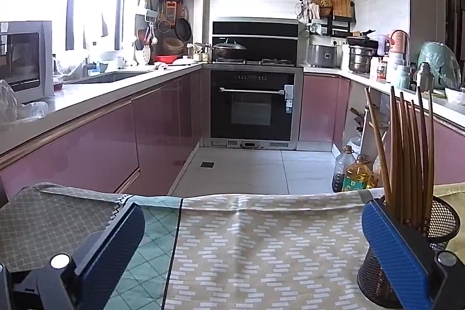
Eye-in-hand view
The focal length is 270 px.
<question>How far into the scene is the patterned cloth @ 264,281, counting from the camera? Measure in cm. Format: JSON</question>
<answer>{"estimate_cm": 25.4}</answer>
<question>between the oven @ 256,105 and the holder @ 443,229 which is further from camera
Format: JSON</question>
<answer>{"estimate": "oven"}</answer>
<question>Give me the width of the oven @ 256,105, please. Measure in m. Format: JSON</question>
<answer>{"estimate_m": 0.825}</answer>
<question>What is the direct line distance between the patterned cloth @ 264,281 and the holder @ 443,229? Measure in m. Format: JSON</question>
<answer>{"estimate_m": 0.194}</answer>
